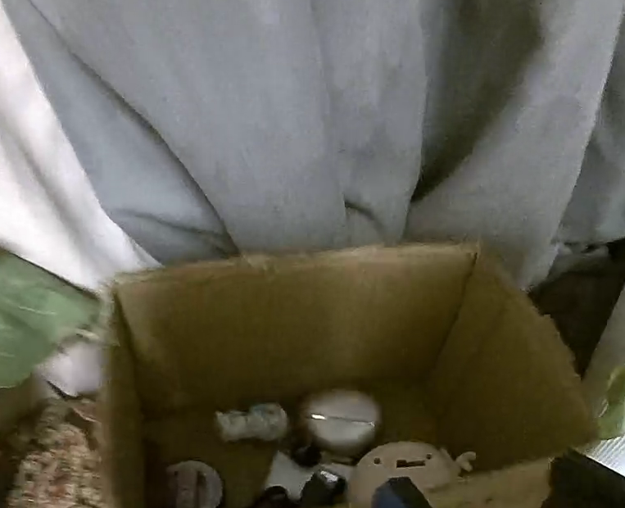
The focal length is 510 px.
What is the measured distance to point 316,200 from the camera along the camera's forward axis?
0.27m

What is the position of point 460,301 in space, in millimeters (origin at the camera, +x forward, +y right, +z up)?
(333, 102, -28)

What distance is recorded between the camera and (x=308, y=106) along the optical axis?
0.731ft

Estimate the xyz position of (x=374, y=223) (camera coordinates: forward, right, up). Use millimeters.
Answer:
(315, 39, 20)

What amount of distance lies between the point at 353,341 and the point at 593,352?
21.3 centimetres

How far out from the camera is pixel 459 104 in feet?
0.94

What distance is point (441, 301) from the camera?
328 millimetres

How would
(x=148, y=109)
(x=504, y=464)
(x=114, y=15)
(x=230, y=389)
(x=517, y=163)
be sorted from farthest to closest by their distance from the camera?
(x=230, y=389), (x=504, y=464), (x=517, y=163), (x=148, y=109), (x=114, y=15)

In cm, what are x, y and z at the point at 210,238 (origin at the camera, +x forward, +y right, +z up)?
(34.8, -7.0, 1.1)

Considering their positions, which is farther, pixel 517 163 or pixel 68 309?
pixel 517 163

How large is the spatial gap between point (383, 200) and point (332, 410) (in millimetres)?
145

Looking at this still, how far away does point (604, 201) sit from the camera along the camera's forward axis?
1.236ft

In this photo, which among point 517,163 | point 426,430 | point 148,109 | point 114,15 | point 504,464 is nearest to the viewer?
point 114,15

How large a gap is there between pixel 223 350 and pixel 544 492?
0.686 ft

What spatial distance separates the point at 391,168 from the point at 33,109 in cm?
21.0

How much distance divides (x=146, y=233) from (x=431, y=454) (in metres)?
0.24

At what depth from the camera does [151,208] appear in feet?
1.08

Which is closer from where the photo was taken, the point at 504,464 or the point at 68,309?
the point at 68,309

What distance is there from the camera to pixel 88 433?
1.074 feet

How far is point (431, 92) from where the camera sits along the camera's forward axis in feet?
0.96

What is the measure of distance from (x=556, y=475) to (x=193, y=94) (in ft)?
0.66

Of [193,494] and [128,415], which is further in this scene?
[193,494]

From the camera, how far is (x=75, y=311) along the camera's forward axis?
0.781 feet
